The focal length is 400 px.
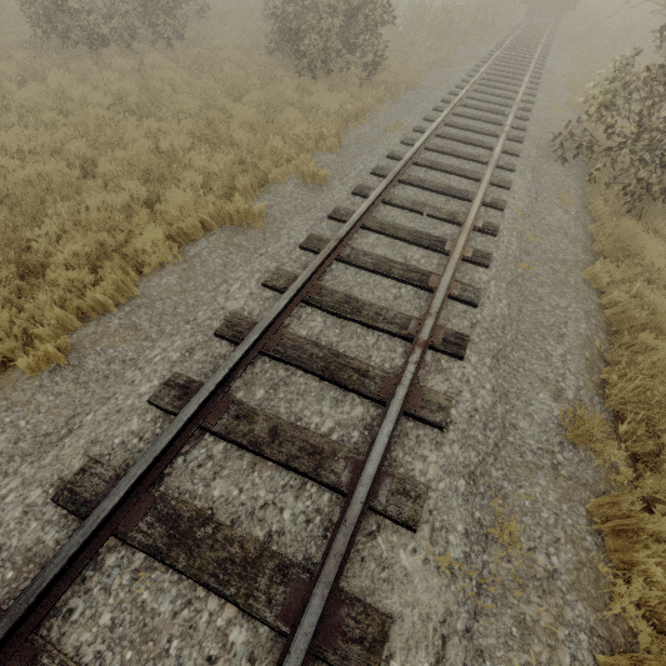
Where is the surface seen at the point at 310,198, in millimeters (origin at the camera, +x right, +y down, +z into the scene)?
(-402, -2344, 7028)

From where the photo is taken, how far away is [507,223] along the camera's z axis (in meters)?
6.82

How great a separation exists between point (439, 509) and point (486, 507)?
1.57ft

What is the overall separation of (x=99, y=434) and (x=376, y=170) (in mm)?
6503

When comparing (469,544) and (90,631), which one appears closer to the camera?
(90,631)

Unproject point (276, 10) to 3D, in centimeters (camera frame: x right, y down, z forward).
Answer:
(-200, -1134, 1433)

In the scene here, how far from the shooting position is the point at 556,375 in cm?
458

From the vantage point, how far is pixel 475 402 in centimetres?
399

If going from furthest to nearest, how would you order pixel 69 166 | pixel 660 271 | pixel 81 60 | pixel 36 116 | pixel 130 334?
pixel 81 60 > pixel 36 116 > pixel 69 166 > pixel 660 271 > pixel 130 334

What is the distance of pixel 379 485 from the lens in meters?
3.17

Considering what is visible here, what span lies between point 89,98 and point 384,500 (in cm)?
1119

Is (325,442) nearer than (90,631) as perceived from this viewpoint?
No

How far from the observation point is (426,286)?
17.0 feet

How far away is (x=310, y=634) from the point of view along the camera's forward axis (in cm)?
229

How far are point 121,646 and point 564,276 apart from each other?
6.68 metres

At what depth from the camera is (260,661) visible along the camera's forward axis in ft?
7.69

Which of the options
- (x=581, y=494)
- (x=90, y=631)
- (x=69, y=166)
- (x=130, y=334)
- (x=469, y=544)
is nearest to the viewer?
(x=90, y=631)

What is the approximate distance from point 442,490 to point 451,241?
155 inches

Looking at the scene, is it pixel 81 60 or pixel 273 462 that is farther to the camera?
pixel 81 60

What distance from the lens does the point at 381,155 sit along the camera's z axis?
839 centimetres

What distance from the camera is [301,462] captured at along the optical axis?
10.6ft

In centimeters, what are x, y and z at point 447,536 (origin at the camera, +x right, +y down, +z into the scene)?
(87, 155, 302)

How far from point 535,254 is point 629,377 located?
2.53 m
